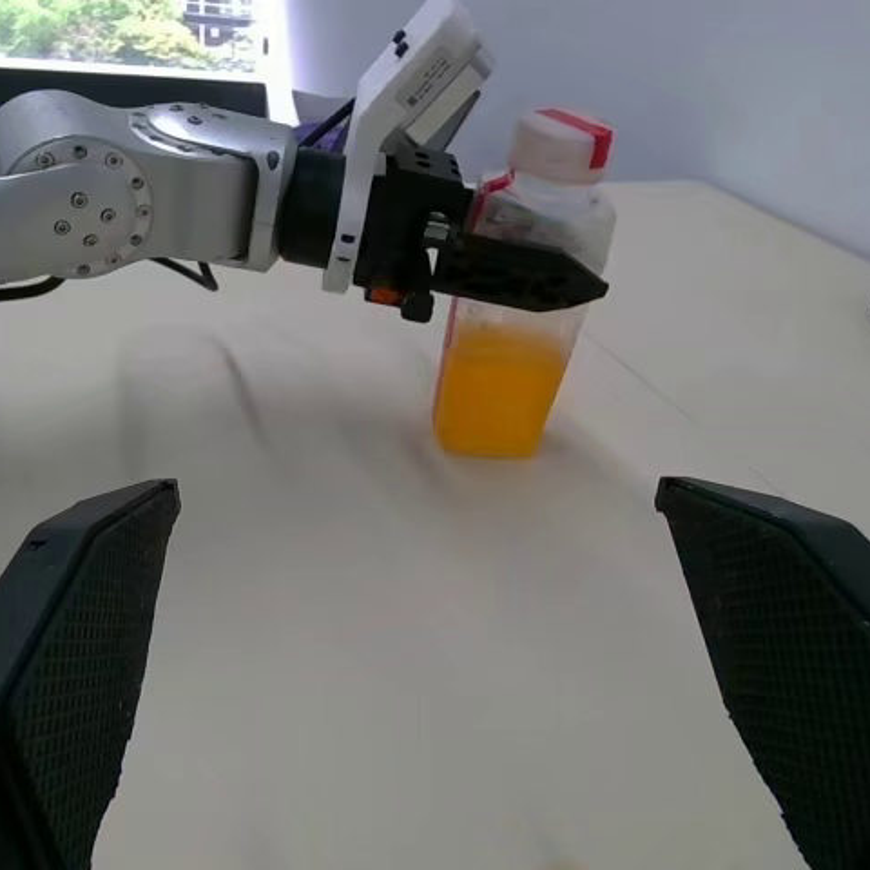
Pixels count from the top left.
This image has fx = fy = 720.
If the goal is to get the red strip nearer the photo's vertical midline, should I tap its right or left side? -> Right.
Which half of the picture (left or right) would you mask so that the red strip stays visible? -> Left.
